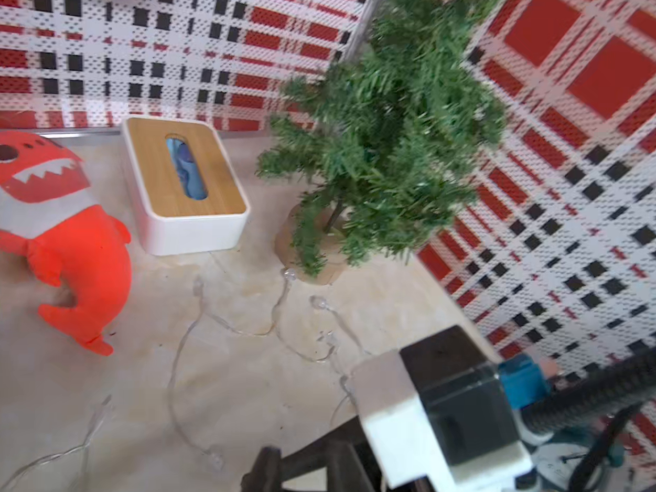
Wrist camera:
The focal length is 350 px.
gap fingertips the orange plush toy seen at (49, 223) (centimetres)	33
